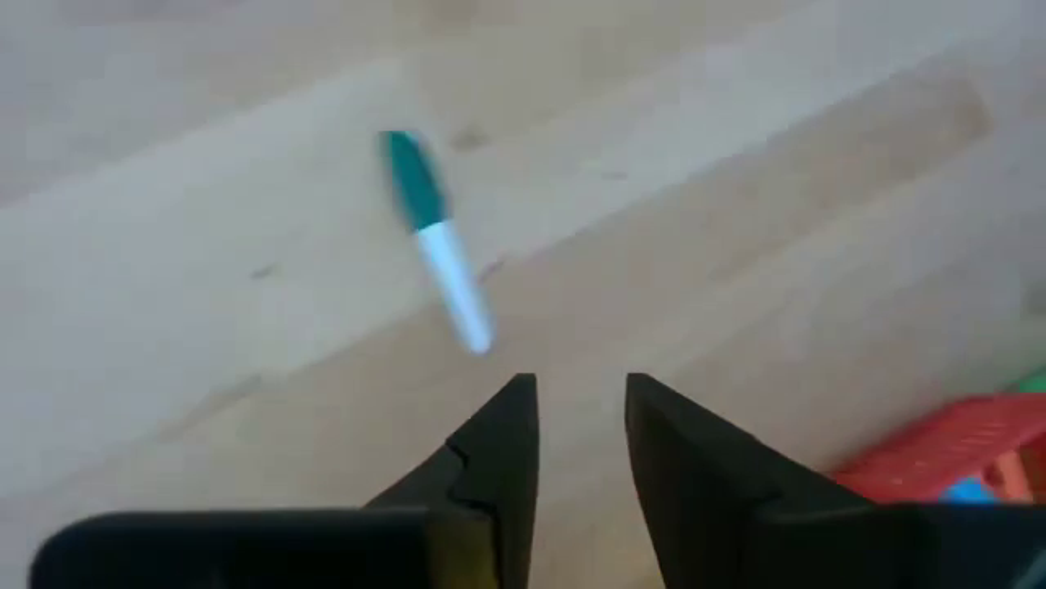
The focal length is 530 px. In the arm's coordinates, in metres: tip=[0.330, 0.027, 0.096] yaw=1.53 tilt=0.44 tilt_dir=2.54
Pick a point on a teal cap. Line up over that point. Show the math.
Teal cap: at (415, 177)
Spot straight below the gripper: (486, 352)
Error right in the picture ~ -0.029 m
Error up in the picture ~ 0.071 m
Picture right, in the arm's axes = (cos(yaw), sin(yaw)) = (cos(1.53), sin(1.53)) = (0.041, 0.999)
Picture up, in the arm's axes = (-sin(yaw), cos(yaw)) = (-0.999, 0.041)
Move = error right * picture right + error up * picture up = -0.029 * (0.041, 0.999) + 0.071 * (-0.999, 0.041) = (-0.072, -0.026) m
New position = tip + move = (0.330, 0.027) + (-0.072, -0.026) = (0.258, 0.001) m
Length of the move = sqrt((-0.072)**2 + (-0.026)**2) = 0.077 m
Already lined up (within 0.02 m)? 0.077 >= 0.02, so no
